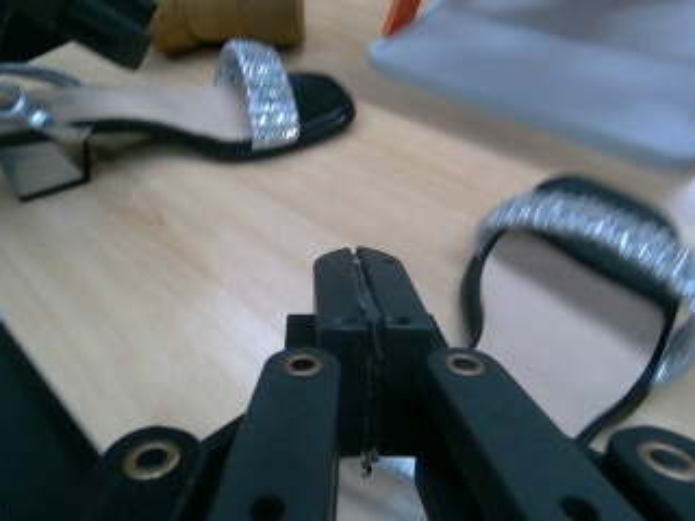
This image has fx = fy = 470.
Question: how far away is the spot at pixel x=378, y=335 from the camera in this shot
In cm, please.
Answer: about 8.1 centimetres

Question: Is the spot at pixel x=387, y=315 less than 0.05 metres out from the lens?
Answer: no

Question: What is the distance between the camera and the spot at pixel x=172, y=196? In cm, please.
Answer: about 29.3 centimetres

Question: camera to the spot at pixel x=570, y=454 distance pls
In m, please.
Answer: about 0.054 metres

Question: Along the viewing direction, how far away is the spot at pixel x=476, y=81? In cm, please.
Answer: about 33.8 centimetres

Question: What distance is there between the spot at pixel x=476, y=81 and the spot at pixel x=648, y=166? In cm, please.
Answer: about 12.2 centimetres

